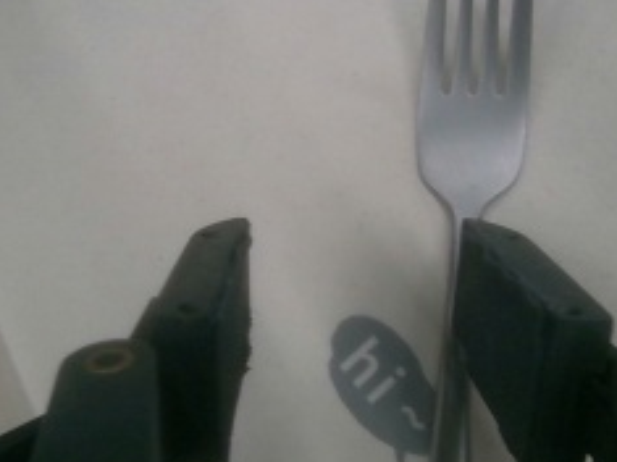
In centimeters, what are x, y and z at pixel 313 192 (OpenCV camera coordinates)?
(0.1, -0.9, 13.5)

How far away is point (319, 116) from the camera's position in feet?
0.456

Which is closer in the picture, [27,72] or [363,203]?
[363,203]

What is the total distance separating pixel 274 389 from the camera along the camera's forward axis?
0.129 m

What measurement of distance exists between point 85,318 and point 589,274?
11.7cm

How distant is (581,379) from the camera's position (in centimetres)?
7.1

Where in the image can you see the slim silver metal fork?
[471, 106]

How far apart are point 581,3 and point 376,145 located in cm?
5.7

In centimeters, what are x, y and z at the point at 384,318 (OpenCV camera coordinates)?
(1.7, 1.9, 12.7)

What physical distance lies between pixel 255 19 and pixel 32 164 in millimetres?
72

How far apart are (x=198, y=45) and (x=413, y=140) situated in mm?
63

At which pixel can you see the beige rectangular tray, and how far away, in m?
(140,66), 0.152 m

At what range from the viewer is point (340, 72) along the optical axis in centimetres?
14.0

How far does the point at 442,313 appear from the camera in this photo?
124 millimetres

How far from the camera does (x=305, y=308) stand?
0.131 meters

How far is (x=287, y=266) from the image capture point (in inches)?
5.25

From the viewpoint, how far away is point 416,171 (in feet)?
0.431

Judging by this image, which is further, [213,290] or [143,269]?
[143,269]
